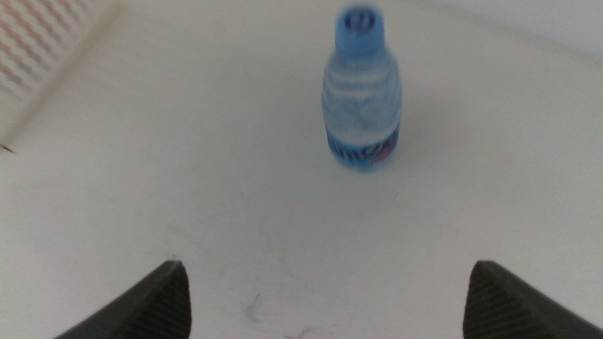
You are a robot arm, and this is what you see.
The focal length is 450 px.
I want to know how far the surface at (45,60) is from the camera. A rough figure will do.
48 cm.

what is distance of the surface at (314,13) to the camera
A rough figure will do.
52 cm.

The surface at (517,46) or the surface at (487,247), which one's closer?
The surface at (487,247).

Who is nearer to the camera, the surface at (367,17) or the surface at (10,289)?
The surface at (367,17).

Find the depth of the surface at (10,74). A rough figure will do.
45 cm.

